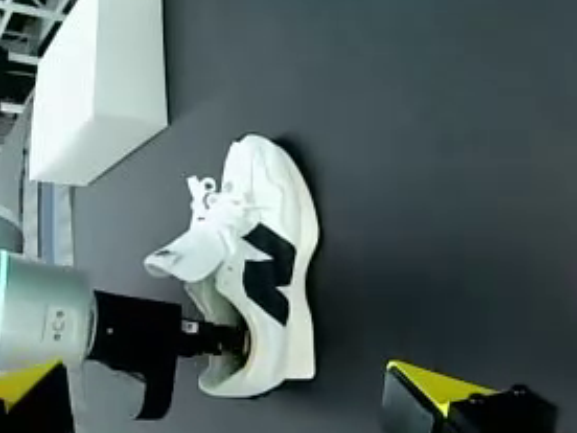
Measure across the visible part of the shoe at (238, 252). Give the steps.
Actual size ≈ 24.2 cm
Edge pixels: (205, 181), (298, 380)
Size in pixels = √((298 - 205)² + (380 - 181)²) = 220 px
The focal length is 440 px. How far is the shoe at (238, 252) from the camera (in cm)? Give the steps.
Distance = focal length · actual size / size in pixels = 440 · 24.2 / 220 = 48.4 cm
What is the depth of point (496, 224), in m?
0.321
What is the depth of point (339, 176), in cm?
45.5
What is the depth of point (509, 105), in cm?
31.3
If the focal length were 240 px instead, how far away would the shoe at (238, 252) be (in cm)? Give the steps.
Distance = focal length · actual size / size in pixels = 240 · 24.2 / 220 = 26.4 cm
